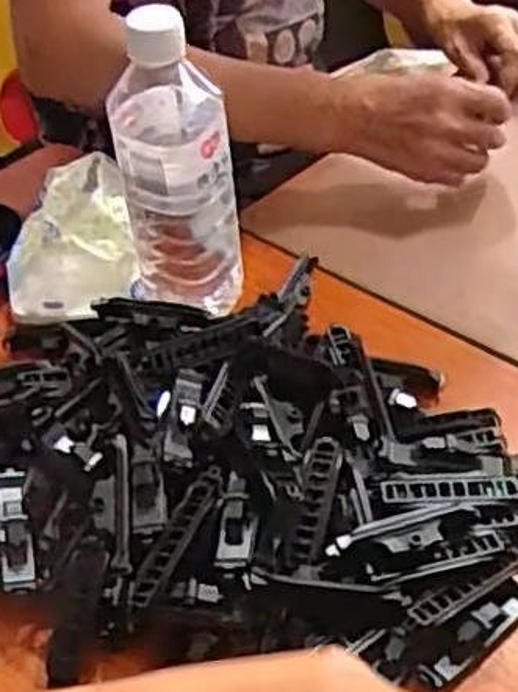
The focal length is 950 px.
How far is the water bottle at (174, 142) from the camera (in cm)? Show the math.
Edge pixels: (150, 5), (200, 310)
True size ≈ 19.2 cm
Size in pixels = √((200 − 150)² + (310 − 5)²) = 309 px
Distance from the camera = focal length × true size ÷ size in pixels = 950 × 19.2 ÷ 309 = 59.0 cm
